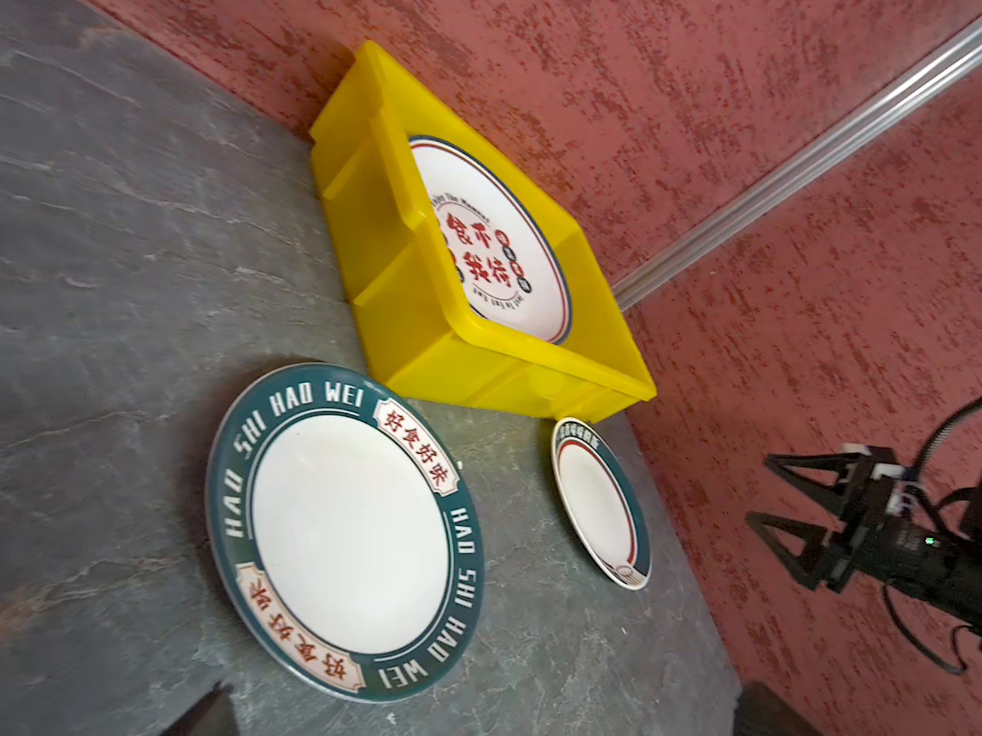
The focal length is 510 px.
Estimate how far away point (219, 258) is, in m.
0.311
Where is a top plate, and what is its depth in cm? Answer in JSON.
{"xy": [338, 498], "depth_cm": 29.2}
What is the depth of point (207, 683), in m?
0.207
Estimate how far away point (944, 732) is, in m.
0.604
